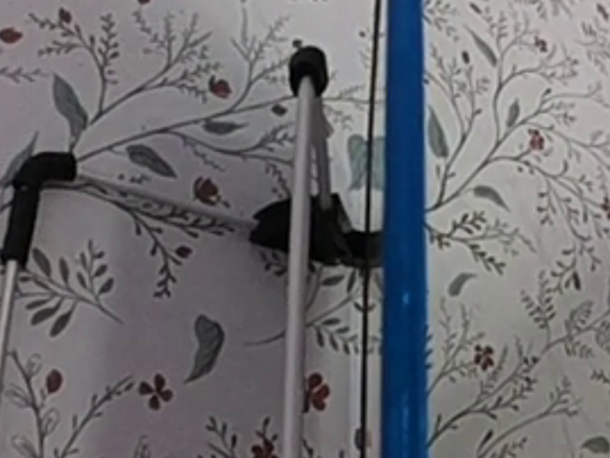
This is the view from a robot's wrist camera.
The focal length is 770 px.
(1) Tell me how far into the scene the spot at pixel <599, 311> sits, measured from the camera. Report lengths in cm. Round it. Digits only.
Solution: 44
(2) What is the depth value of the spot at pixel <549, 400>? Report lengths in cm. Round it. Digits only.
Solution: 38
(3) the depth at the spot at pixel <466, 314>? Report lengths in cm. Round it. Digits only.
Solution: 37
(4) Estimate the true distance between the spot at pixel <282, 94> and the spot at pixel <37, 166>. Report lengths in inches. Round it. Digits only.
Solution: 5
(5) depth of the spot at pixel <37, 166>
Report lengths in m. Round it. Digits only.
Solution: 0.28
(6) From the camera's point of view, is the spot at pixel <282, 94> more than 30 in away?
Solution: no
